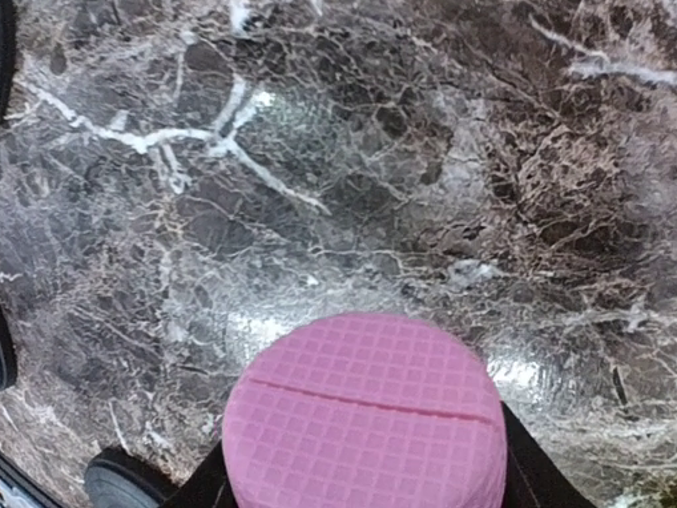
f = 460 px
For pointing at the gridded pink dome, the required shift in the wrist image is up.
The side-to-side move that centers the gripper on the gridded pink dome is 0.2 cm left.
